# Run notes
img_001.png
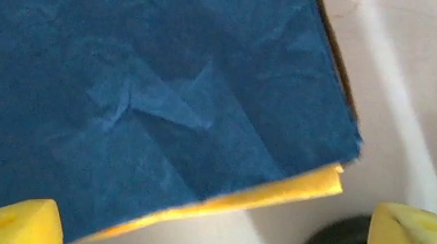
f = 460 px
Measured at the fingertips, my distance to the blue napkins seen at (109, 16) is 13.3 centimetres.
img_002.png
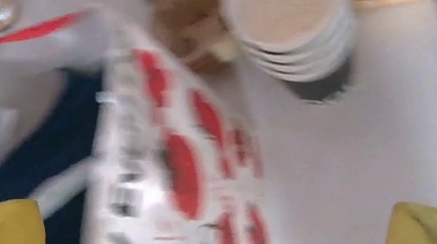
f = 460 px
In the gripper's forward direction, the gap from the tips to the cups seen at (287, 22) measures 24.3 centimetres.
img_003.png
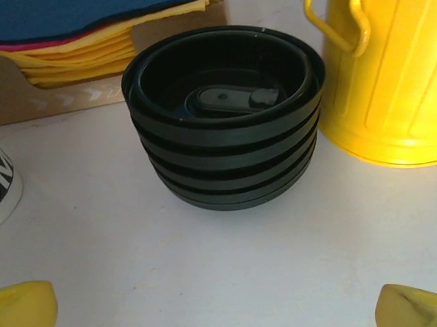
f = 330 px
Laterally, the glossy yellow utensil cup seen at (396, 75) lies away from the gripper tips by 7.4 centimetres to the right.
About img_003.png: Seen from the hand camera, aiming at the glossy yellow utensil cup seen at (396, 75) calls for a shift up.
